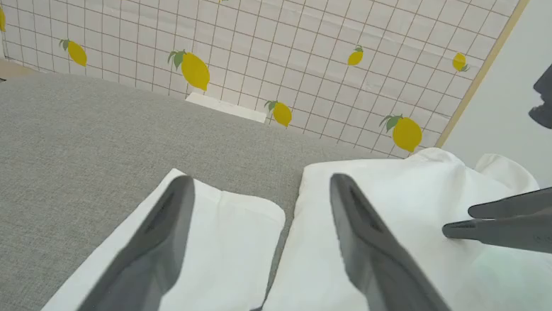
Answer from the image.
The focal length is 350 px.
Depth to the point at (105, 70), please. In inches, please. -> Approximately 38.4 inches.
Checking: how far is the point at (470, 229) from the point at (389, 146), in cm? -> About 73.6 centimetres, straight-line.
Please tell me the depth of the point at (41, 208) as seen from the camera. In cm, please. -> It's about 23.2 centimetres away.
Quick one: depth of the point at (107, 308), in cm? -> Around 6.3 centimetres.
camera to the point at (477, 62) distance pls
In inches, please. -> About 33.8 inches.
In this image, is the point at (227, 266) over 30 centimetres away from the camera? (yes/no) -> no
